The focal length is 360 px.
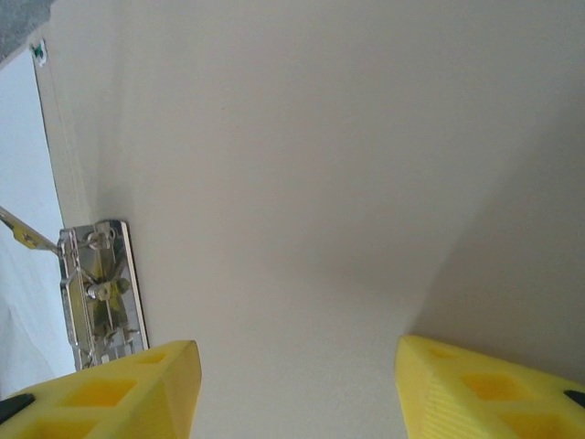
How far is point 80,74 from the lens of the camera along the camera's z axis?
17.4 centimetres

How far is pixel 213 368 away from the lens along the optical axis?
146 millimetres

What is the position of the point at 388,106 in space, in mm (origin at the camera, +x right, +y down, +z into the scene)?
(23, -28, 89)

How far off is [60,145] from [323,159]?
0.170 meters

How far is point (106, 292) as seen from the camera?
0.536 feet

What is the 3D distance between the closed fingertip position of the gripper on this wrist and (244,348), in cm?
4.6

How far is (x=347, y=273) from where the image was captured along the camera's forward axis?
10.2cm

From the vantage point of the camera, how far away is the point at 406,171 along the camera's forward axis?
0.290ft

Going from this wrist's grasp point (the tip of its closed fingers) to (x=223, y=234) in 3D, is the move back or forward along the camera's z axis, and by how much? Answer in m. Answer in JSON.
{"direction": "forward", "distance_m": 0.037}

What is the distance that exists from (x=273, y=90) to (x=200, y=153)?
39mm

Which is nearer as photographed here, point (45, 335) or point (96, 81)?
point (96, 81)

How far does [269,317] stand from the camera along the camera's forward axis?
123 millimetres

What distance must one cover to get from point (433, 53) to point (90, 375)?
0.101 metres

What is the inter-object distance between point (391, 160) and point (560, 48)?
0.039 meters

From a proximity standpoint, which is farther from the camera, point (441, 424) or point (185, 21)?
point (185, 21)

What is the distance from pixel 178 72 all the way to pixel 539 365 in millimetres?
141

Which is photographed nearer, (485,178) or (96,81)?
(485,178)

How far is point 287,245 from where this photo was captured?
0.114 meters

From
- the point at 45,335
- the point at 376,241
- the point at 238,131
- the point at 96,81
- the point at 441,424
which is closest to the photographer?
the point at 441,424

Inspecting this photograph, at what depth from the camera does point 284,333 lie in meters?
0.120

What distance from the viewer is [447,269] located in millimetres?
86

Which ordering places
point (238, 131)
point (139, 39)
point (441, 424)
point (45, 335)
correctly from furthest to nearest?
point (45, 335), point (139, 39), point (238, 131), point (441, 424)

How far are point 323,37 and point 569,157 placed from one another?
0.065 meters

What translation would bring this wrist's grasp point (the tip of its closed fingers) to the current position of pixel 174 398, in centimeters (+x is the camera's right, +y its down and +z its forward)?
(-2.7, 0.3, -1.7)

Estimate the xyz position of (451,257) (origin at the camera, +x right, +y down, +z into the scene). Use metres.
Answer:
(0.038, 0.009, 0.085)

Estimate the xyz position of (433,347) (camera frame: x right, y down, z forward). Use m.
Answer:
(0.032, 0.030, 0.082)

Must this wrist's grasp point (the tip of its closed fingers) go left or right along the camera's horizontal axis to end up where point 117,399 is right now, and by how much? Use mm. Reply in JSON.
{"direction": "left", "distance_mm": 37}
